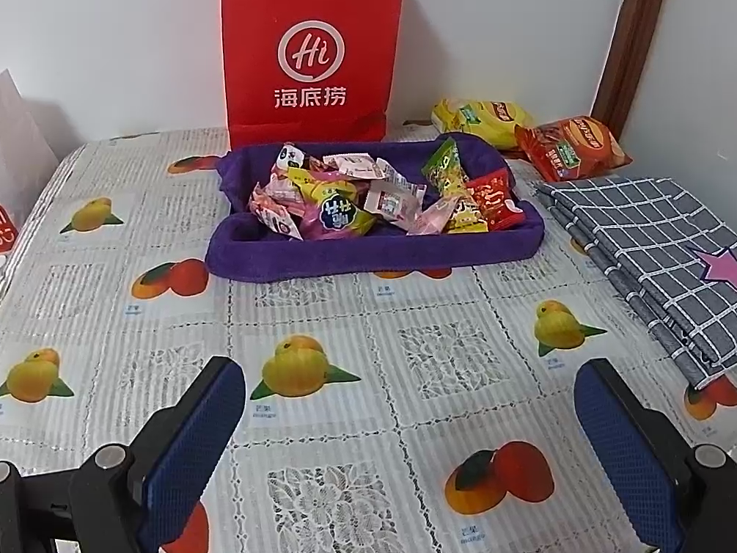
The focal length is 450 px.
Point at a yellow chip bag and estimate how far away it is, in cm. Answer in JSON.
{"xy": [492, 122], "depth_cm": 68.9}
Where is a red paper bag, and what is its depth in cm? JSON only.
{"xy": [309, 26], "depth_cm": 50.2}
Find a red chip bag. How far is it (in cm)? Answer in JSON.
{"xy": [573, 149], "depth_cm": 64.4}
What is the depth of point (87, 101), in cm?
55.7
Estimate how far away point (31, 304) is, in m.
0.335
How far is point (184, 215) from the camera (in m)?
0.478
